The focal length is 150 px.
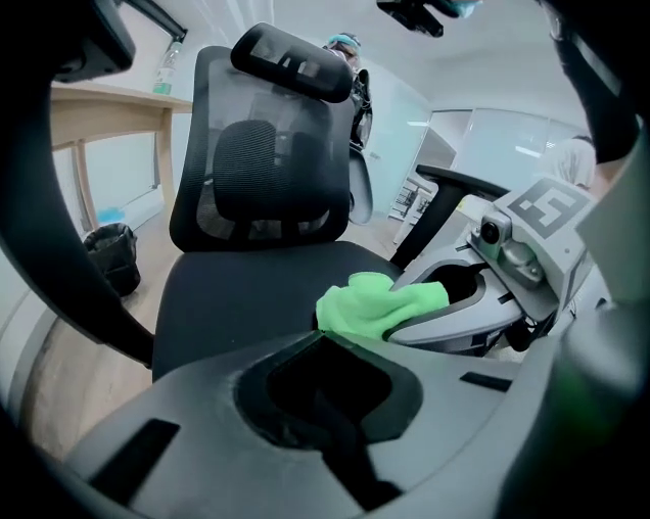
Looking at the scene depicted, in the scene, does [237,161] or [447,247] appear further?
[237,161]

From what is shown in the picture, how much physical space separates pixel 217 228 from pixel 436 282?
43.6cm

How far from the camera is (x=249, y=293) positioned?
21.6cm

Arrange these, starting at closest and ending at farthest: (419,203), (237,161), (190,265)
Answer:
(190,265) → (237,161) → (419,203)

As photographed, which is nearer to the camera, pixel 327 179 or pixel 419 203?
pixel 327 179

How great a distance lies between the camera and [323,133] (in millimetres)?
382

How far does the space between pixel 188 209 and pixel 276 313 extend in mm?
272

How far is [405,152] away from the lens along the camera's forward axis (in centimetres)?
234.4

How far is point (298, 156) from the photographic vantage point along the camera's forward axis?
358 mm

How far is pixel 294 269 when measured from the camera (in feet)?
1.03

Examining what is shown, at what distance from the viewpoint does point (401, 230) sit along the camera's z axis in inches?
81.84

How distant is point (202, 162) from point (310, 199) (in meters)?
0.28

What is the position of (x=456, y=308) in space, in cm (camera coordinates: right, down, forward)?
(9.4, 3.5, 8.8)

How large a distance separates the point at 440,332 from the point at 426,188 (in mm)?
3911

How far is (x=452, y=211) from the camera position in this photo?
29.9 centimetres

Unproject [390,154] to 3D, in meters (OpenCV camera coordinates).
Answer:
(1.191, -1.896, 2.346)

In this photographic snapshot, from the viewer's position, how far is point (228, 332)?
0.15 m

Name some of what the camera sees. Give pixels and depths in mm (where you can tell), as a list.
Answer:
- wooden desk (101, 101)
- bright green cloth (373, 304): 120 mm
- mesh backrest (259, 169)
- black chair seat (233, 304): 187 mm
- bin (107, 256)
